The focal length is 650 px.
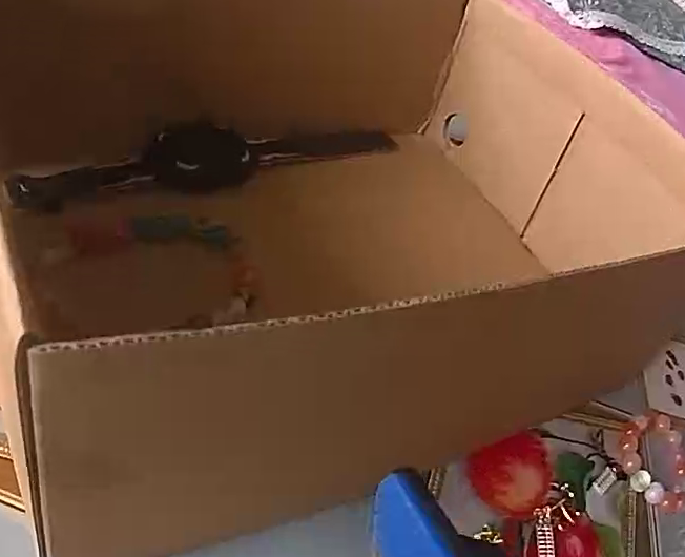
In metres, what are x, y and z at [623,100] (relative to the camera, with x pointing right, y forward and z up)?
(0.147, 0.299, 0.089)

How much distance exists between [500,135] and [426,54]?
6.6cm

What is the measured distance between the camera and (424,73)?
1.284ft

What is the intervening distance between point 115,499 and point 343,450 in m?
0.06

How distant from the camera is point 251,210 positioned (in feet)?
1.03

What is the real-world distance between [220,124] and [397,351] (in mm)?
240

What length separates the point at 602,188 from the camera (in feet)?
1.06

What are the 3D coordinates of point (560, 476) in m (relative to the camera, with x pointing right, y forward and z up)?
(0.097, 0.259, -0.081)

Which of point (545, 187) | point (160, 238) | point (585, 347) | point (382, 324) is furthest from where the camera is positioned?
point (545, 187)

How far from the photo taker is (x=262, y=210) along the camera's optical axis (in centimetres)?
31.5

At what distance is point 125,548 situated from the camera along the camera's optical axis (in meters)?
0.16

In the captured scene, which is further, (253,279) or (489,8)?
(489,8)

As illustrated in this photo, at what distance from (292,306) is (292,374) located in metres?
0.15

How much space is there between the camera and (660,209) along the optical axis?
11.63 inches

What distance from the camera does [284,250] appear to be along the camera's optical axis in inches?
11.82

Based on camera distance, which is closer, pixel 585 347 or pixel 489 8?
pixel 585 347

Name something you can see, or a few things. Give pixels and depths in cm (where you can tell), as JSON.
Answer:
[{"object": "black watch", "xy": [200, 157], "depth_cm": 31.2}, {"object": "multicoloured bead bracelet", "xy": [163, 230]}, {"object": "open cardboard box", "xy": [320, 409], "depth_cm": 14.2}, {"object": "pink bead bracelet", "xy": [657, 461]}]

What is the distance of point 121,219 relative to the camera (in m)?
0.28
